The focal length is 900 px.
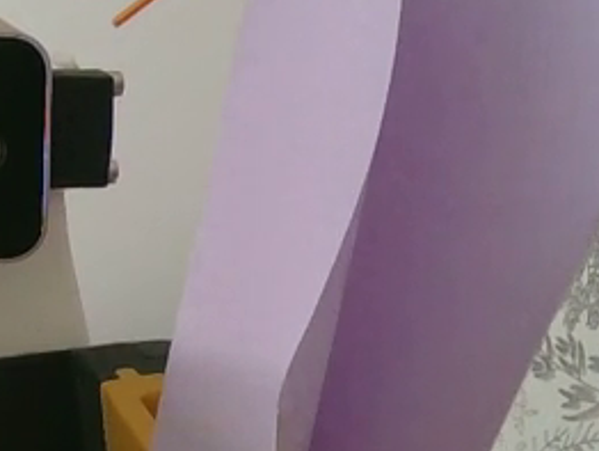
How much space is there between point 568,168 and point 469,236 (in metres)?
0.012

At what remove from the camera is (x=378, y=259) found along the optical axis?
0.096 m

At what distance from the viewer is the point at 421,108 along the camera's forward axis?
94mm

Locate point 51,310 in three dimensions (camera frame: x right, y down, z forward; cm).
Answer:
(-4.9, 1.7, 17.6)

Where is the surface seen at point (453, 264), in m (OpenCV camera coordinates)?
(0.016, 0.004, 0.096)

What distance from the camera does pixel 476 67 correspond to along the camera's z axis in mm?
93

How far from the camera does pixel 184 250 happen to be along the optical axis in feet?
2.123

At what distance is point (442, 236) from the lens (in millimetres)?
96

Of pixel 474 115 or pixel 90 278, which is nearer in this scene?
pixel 474 115

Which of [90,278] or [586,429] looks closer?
[586,429]

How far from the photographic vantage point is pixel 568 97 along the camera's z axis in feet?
0.303

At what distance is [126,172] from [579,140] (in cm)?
55.0

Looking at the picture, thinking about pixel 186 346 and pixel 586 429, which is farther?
pixel 586 429

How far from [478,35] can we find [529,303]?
0.094ft

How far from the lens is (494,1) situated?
9.3cm

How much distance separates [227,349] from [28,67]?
0.083 m

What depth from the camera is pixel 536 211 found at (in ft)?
0.312

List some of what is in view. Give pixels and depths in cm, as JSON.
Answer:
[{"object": "paper", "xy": [462, 184], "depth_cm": 9.5}]
